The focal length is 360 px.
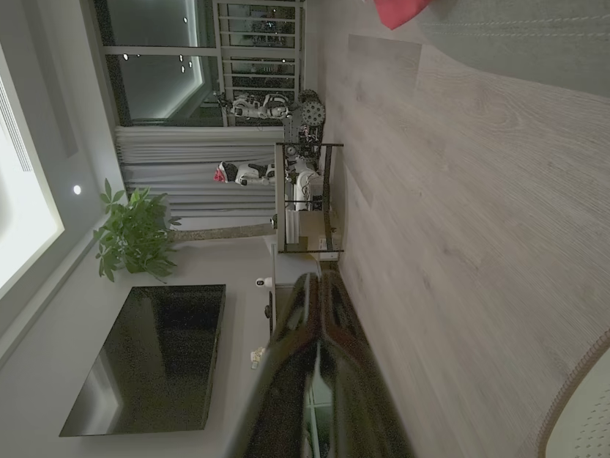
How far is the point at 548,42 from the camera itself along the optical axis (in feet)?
0.789

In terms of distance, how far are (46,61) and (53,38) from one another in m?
0.232

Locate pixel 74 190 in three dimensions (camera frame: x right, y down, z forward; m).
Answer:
(-2.294, -0.378, 3.708)

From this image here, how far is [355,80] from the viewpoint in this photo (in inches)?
83.40

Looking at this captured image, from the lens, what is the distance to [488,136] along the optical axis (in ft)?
2.700

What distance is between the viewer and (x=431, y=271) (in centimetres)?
117.0

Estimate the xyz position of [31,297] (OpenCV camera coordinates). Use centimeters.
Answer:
(-220.4, 55.1, 300.1)

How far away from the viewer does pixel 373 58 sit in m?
1.722

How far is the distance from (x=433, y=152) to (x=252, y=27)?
3.196m

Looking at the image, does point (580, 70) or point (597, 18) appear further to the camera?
point (580, 70)

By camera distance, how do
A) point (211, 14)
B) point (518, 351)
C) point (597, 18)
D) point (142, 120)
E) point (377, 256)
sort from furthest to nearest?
point (142, 120)
point (211, 14)
point (377, 256)
point (518, 351)
point (597, 18)

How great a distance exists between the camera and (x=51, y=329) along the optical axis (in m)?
2.784

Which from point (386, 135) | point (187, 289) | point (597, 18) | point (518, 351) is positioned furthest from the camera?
point (187, 289)

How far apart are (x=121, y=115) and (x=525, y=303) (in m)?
4.345

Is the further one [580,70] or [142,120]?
[142,120]

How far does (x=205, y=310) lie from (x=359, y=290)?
1.239 metres

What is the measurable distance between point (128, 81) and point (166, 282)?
224.3 cm

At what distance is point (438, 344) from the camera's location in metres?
1.151

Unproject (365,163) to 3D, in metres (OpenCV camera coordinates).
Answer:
(0.327, -0.353, 1.969)

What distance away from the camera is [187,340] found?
2559 millimetres

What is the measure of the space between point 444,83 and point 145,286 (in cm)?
281.8

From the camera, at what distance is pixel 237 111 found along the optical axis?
3.383 meters

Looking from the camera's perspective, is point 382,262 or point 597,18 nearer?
point 597,18
